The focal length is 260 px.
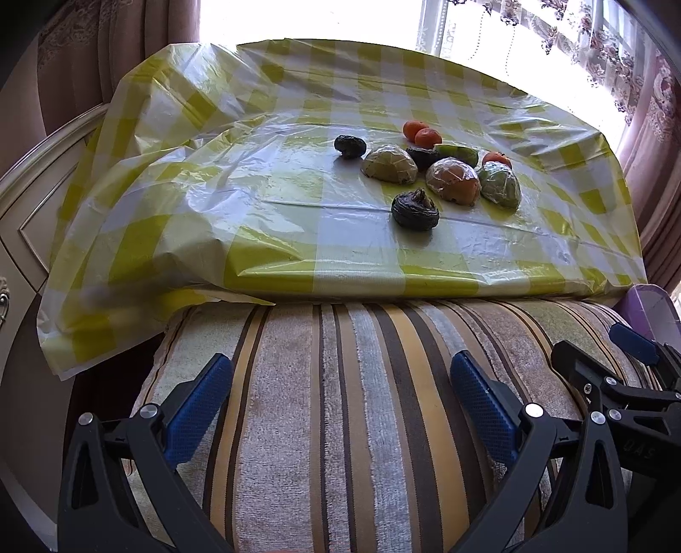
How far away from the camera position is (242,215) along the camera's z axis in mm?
180

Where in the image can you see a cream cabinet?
(25, 221)

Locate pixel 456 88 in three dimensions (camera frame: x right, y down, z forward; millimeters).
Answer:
(292, -499, 489)

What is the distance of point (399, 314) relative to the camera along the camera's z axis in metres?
0.15

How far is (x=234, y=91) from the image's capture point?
37.0cm

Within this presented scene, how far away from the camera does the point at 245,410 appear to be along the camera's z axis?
102mm

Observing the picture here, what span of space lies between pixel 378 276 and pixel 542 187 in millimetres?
397

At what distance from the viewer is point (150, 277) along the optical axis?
14.8 cm

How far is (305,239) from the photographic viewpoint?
0.18 meters

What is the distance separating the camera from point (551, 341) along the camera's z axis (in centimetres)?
12.6

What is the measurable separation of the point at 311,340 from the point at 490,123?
0.65 metres

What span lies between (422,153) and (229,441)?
0.31 metres

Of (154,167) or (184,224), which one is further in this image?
(154,167)

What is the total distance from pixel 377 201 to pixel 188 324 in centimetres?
18.3

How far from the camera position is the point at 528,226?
0.777ft

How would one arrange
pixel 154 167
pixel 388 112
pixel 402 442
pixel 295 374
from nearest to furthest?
pixel 402 442
pixel 295 374
pixel 154 167
pixel 388 112

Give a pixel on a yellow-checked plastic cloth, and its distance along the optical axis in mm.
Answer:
[277, 221], 189 mm

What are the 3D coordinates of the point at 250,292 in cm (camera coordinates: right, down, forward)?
(-5.7, 0.6, 15.7)

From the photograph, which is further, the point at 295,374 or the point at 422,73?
the point at 422,73
